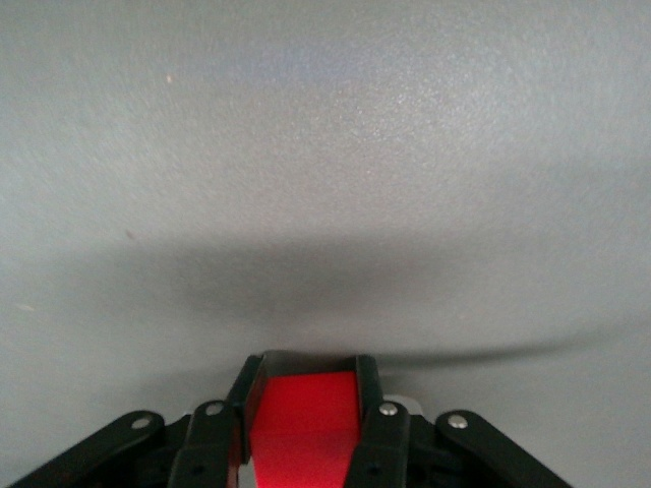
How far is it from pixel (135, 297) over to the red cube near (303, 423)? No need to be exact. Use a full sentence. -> A string stretched from pixel (135, 297) to the red cube near (303, 423) would measure 3 inches.
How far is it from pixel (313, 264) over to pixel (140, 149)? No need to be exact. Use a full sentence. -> A string stretched from pixel (313, 264) to pixel (140, 149) would measure 3 inches.
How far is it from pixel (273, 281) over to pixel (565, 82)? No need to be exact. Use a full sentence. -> A string stretched from pixel (273, 281) to pixel (565, 82) would measure 5 inches.
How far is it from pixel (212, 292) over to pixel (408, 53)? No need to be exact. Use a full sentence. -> A string stretched from pixel (212, 292) to pixel (408, 53) would measure 5 inches.
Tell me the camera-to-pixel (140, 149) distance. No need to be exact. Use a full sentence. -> The camera sees pixel (140, 149) at a depth of 6 inches.
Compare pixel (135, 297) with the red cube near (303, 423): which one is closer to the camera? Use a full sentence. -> When pixel (135, 297) and the red cube near (303, 423) are compared by distance to the camera, the closer is the red cube near (303, 423).
